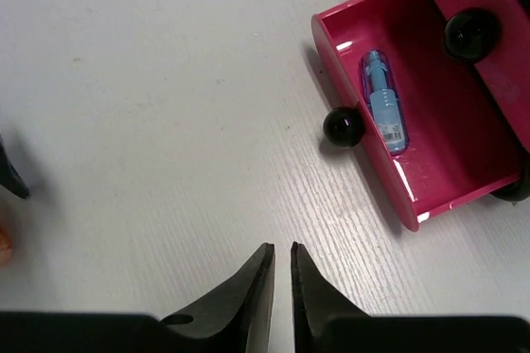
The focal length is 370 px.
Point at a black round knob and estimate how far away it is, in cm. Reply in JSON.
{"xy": [473, 30], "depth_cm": 20.3}
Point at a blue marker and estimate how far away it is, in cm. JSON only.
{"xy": [379, 90], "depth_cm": 27.9}
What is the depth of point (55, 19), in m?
0.32
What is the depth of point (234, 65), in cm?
30.9
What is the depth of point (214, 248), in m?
0.28
